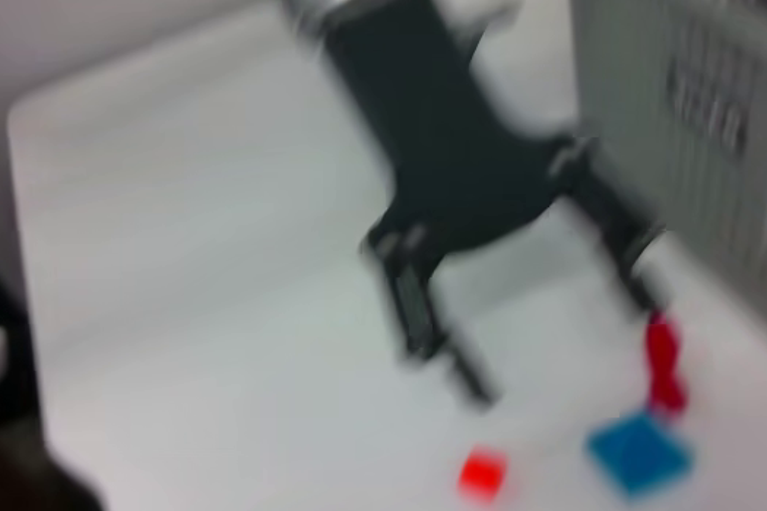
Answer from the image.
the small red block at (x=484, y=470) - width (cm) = 1.9
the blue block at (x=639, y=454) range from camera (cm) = 37.3
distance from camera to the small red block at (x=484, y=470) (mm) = 386
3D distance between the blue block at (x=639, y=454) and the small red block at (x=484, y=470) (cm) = 6.5
